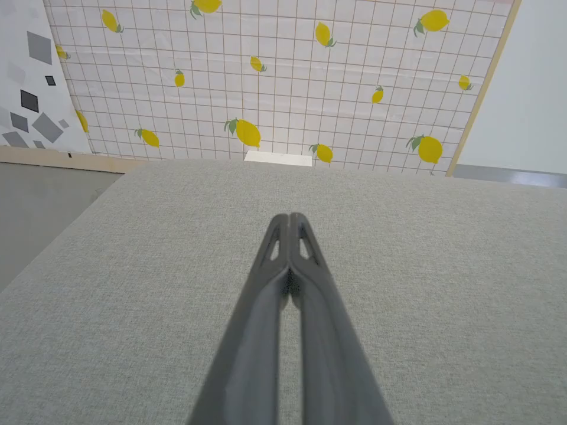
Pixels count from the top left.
What's the depth of the point at x=32, y=307 in this frame, in centimetres?
approximately 24.0 cm

Of the two, the point at x=52, y=276 and the point at x=58, y=152, which is closest to the camera?
the point at x=52, y=276

Give me the range from the camera to the point at x=205, y=57. (in centimetres)
approximately 80.1 cm

